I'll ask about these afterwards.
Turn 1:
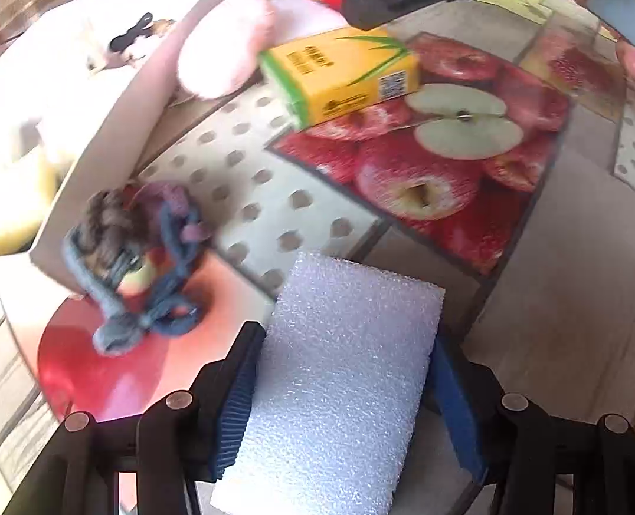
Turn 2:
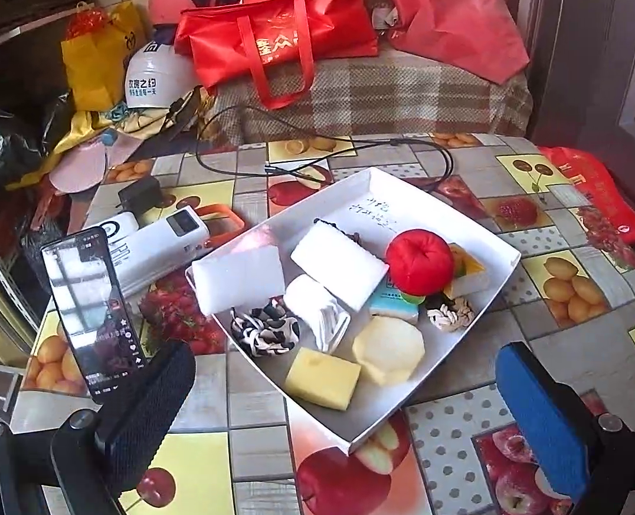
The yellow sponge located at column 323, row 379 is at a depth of 0.302 m.
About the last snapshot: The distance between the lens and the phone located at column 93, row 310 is 0.287 m.
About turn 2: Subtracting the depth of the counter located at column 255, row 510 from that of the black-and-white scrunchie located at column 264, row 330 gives 0.085 m.
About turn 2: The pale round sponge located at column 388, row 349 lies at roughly 0.324 m from the camera.
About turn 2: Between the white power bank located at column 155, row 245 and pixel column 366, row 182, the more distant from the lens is pixel column 366, row 182.
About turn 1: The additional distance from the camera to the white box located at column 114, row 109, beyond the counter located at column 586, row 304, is 0.022 m.
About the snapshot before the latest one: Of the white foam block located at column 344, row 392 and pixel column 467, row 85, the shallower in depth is the white foam block located at column 344, row 392.
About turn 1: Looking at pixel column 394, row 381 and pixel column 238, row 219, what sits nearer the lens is pixel column 394, row 381.
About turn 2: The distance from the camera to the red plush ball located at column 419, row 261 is 0.337 m.
